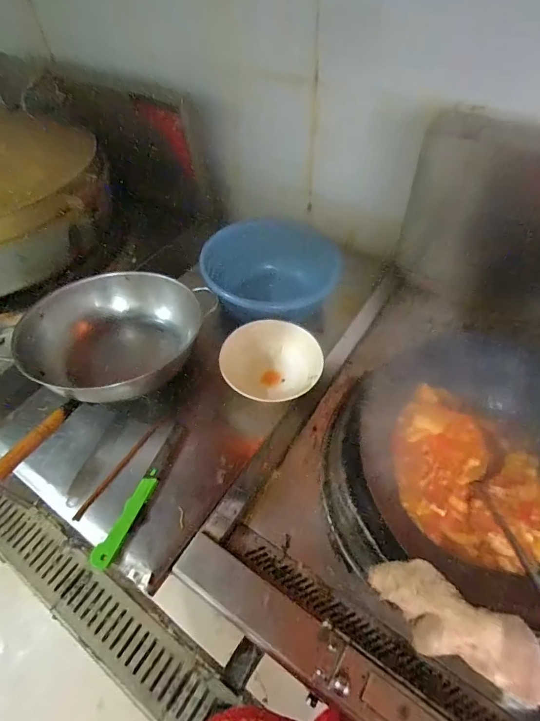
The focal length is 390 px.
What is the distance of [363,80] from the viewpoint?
104.1cm

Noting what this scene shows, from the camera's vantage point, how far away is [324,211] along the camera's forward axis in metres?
1.250

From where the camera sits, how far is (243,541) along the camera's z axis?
2.343 ft

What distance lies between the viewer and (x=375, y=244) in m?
1.301

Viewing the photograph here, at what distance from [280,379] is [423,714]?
1.881 ft

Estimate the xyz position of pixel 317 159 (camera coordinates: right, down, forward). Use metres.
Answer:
(0.137, -0.586, 1.139)

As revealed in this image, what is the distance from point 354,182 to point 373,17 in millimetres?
383

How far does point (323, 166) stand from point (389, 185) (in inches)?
8.94

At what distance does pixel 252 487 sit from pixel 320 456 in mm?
155

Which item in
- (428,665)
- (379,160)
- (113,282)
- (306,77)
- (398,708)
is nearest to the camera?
(398,708)

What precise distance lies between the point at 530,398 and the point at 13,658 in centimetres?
163.2

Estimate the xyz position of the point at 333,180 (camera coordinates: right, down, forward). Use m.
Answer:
(0.194, -0.547, 1.186)

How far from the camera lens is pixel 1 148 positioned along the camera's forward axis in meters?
0.971

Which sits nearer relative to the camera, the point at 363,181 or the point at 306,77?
the point at 306,77

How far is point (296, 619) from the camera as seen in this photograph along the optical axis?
2.169 ft

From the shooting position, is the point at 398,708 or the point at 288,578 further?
the point at 288,578

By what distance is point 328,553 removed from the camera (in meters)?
0.709

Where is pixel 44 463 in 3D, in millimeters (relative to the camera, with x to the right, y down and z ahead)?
(-429, 195, 741)

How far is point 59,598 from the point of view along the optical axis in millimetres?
1331

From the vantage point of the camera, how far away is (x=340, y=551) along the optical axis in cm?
70.1

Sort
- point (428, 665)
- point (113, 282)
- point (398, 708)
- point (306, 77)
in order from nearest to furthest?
point (398, 708) < point (428, 665) < point (113, 282) < point (306, 77)

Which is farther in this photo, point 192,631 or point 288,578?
point 192,631

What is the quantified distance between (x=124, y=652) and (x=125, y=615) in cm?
10.1
